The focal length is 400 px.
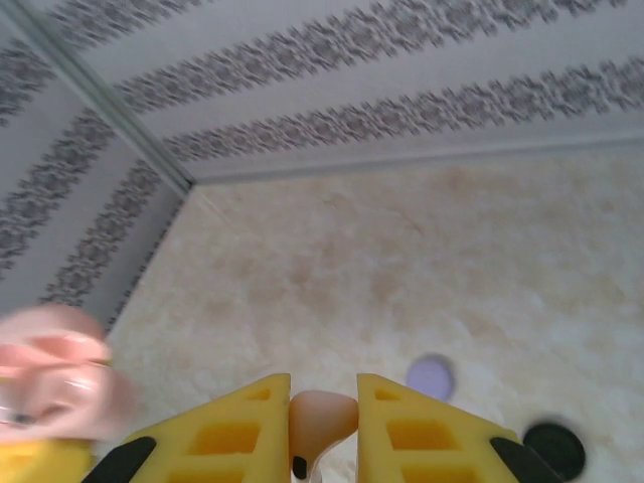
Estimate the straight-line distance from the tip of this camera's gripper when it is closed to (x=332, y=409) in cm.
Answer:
0.6

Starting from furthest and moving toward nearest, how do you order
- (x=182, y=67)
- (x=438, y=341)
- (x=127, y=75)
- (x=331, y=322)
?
(x=127, y=75) > (x=182, y=67) > (x=331, y=322) > (x=438, y=341)

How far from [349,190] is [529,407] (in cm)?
40.1

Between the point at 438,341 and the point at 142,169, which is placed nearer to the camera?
the point at 438,341

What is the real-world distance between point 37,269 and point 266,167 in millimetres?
436

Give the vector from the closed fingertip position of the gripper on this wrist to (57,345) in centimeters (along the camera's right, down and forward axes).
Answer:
(-8.4, -0.4, 3.0)

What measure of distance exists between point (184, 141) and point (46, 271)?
0.35m

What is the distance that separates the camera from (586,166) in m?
0.50

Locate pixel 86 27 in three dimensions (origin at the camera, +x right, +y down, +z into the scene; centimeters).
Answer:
(-38.1, -35.1, 63.0)

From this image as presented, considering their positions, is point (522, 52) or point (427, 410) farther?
point (522, 52)

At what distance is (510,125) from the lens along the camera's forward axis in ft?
1.79

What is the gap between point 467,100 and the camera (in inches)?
21.04

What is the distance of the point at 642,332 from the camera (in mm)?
375

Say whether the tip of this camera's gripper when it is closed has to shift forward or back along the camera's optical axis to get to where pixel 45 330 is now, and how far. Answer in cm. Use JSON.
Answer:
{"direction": "forward", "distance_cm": 2.9}

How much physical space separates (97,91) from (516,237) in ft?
2.46

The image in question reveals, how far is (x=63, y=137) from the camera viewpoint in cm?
69.3

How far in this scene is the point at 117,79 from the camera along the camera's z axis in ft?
2.33

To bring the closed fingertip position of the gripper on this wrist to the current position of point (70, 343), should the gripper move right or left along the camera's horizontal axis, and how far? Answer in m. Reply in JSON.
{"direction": "left", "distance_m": 0.080}

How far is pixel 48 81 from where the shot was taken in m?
0.67

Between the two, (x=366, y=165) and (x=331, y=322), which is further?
(x=366, y=165)

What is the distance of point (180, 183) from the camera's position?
89.7 centimetres

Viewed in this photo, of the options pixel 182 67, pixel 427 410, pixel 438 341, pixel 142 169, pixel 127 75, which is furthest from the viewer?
pixel 142 169

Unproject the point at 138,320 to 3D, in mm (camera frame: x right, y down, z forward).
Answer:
(-321, 131, 688)

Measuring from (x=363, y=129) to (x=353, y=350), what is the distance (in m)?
0.35

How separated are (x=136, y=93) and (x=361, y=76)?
1.430 ft

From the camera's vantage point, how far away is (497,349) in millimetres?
420

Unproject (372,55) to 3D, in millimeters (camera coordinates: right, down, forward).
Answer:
(67, -253, 524)
